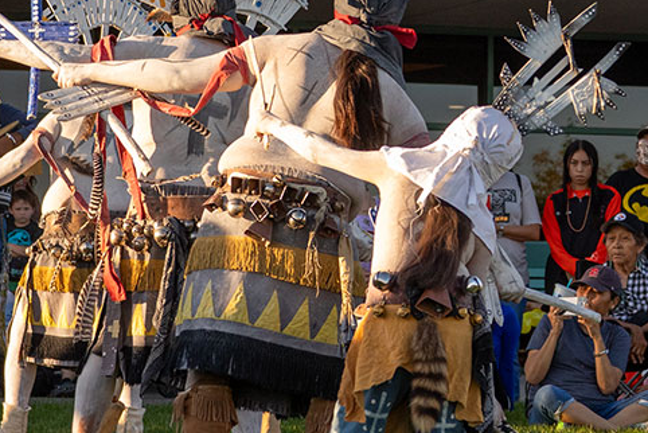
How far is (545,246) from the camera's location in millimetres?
17482

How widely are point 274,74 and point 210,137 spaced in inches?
44.4

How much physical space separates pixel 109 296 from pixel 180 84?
1.20 m

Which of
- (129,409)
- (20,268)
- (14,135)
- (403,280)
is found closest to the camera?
(403,280)

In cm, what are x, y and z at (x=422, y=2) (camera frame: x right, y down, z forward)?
(87, -190, 1681)

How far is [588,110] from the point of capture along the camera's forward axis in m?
6.40

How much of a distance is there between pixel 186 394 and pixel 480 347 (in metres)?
1.03

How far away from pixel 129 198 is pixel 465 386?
228 cm

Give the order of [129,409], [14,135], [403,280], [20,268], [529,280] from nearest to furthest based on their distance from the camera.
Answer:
[403,280] < [129,409] < [14,135] < [20,268] < [529,280]

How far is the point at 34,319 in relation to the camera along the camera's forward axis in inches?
304

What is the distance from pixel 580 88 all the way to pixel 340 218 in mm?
936

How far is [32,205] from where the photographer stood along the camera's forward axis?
12.9 meters

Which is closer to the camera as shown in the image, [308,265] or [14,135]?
[308,265]

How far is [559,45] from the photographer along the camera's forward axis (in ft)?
21.7

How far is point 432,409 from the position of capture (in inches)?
213

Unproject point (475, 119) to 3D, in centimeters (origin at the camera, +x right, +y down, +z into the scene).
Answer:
(44, -28, 556)

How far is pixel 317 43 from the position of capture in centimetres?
604

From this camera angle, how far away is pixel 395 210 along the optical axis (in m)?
5.53

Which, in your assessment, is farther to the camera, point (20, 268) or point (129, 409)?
point (20, 268)

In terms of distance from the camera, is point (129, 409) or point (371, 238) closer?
point (371, 238)

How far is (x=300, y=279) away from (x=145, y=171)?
1.39 metres

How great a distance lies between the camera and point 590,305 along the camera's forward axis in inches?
389

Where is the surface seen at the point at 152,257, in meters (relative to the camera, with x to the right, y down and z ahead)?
(-0.64, 0.15, 7.14)
